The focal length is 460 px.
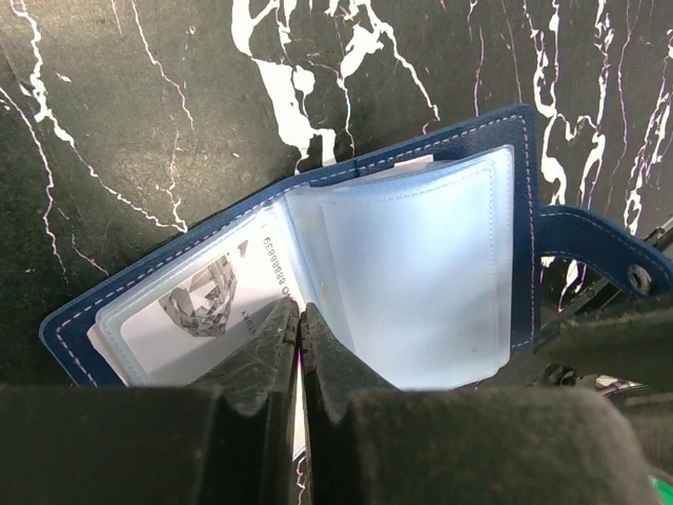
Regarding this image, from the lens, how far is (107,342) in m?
0.111

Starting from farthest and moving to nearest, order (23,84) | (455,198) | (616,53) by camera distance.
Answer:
(616,53)
(455,198)
(23,84)

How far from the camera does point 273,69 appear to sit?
129 millimetres

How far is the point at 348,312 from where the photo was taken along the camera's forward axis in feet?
0.511

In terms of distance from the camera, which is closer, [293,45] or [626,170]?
[293,45]

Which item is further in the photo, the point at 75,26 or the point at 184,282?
the point at 184,282

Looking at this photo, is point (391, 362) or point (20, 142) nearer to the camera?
point (20, 142)

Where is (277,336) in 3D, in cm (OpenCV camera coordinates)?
(-1.5, 2.0, 10.9)

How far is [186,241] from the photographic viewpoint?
0.125 meters

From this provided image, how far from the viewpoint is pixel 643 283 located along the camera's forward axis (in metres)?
0.140

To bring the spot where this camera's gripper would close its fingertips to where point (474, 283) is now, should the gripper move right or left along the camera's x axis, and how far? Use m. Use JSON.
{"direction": "right", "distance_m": 0.060}

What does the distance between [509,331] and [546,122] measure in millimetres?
112

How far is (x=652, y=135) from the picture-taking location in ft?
1.013

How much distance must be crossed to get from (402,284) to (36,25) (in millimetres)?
118

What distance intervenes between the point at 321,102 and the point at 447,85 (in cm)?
5.9

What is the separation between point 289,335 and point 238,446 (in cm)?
7.6

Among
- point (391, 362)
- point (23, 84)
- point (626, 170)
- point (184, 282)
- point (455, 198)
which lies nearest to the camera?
point (23, 84)

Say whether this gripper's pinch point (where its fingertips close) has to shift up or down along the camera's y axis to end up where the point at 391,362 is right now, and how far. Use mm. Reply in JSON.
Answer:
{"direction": "down", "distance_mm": 20}

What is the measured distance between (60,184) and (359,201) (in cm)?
7.9

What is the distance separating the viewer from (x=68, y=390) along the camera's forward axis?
0.032m

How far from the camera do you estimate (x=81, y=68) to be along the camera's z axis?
3.89 inches

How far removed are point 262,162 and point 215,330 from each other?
52 millimetres

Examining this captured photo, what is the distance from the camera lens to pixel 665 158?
0.336 m

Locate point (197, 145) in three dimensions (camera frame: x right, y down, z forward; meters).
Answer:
(-0.038, -0.029, 0.121)

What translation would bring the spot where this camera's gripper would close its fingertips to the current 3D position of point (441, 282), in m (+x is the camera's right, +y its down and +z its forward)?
(0.047, -0.009, 0.004)

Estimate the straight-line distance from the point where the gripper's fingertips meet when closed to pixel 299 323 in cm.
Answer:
0.9

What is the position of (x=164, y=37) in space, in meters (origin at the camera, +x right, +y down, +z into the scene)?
(-0.042, -0.053, 0.108)
